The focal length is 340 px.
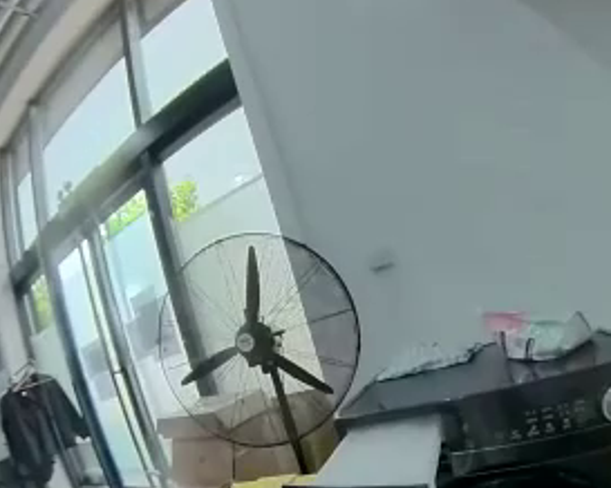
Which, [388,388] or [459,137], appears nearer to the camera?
[388,388]

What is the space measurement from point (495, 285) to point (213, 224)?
5.376ft

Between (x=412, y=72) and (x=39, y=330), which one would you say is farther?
(x=39, y=330)

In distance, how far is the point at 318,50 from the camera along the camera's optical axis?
1.574 m

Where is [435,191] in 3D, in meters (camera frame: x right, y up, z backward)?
(0.483, 0.215, -1.282)

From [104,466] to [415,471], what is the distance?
3.302m

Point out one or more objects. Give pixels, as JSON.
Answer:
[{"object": "open drawer", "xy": [372, 480]}]

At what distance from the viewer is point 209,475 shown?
51.17 inches

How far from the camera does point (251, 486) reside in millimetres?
942

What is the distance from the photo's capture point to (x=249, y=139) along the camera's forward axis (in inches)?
83.68

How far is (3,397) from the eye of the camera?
2.326 meters

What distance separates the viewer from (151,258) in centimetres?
234.9

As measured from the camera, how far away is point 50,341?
289.4cm

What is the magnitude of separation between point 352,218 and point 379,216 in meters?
0.110

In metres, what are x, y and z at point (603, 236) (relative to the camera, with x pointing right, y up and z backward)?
(1.036, 0.106, -1.000)

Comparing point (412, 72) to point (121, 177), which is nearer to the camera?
point (412, 72)

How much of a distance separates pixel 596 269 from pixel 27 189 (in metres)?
4.828

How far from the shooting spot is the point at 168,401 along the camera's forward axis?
2.184 m
